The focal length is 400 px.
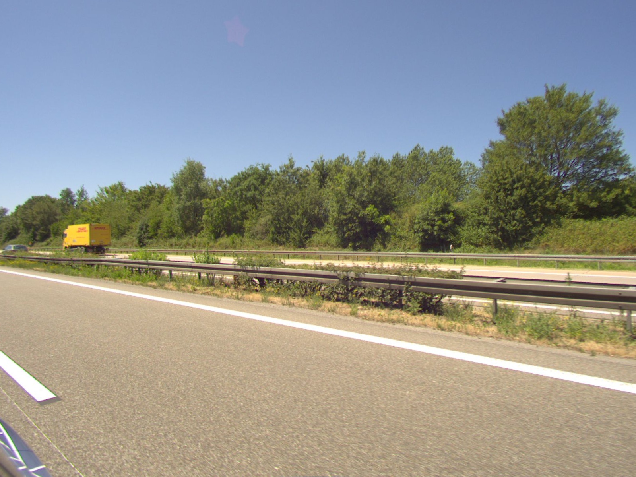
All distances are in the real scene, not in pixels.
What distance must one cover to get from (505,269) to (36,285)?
22551 mm

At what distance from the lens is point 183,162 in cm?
5692

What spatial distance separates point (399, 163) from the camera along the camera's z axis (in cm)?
4262

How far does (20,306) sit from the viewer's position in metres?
9.58

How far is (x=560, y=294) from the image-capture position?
6.35m

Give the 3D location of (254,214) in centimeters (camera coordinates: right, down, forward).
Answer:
(-817, -296, 5099)

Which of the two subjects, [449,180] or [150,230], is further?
[150,230]

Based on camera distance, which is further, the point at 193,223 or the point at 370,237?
the point at 193,223

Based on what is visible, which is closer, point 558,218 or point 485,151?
point 558,218

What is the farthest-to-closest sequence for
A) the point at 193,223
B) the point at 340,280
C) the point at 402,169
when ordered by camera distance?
the point at 193,223, the point at 402,169, the point at 340,280

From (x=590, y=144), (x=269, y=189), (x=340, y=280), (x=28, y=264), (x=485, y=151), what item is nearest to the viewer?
(x=340, y=280)

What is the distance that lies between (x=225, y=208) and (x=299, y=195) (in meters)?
11.4

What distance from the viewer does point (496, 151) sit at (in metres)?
32.7

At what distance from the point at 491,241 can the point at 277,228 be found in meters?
23.5

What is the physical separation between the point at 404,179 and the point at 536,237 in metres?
16.8

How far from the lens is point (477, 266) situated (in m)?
25.6

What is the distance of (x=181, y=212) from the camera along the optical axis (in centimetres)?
5764

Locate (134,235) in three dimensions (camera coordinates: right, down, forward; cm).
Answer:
(-2986, -43, 6460)

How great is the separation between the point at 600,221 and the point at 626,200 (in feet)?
8.70

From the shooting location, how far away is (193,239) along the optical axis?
186 ft

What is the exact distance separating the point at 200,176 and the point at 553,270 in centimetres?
4856

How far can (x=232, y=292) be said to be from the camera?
11.4 metres

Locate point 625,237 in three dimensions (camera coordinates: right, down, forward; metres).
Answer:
(19.11, -0.05, 24.61)
